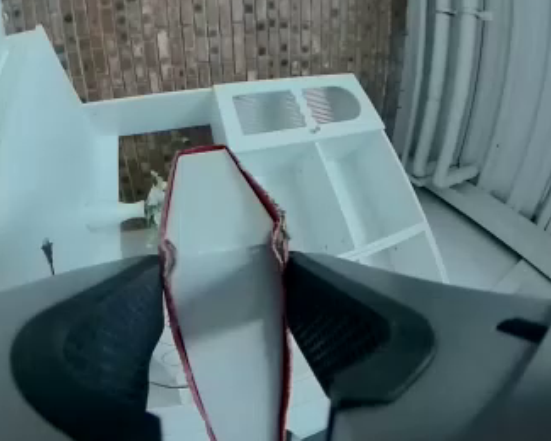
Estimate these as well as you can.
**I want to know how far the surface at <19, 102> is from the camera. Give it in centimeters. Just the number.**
36.4

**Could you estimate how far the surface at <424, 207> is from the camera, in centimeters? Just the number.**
183.0

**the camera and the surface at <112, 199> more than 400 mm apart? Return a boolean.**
true

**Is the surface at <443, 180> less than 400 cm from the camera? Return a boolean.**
true

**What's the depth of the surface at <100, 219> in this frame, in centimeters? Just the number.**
77.7

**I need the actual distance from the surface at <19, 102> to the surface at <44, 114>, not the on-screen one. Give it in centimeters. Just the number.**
12.1

